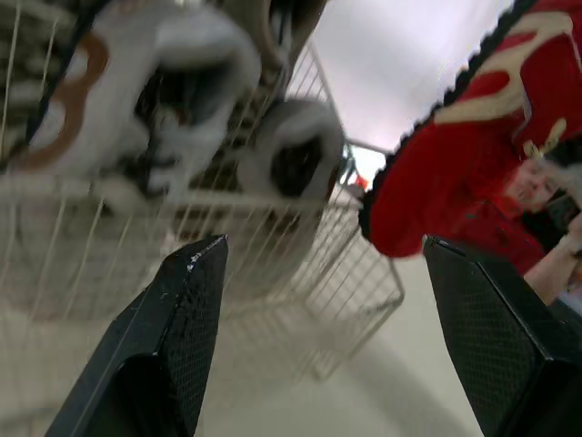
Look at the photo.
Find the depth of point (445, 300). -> The camera is 9.0 centimeters from point (445, 300).
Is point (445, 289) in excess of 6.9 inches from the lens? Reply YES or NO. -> NO
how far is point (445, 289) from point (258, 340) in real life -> Roughly 25.5 centimeters.
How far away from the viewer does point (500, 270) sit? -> It's about 7.3 centimeters away.
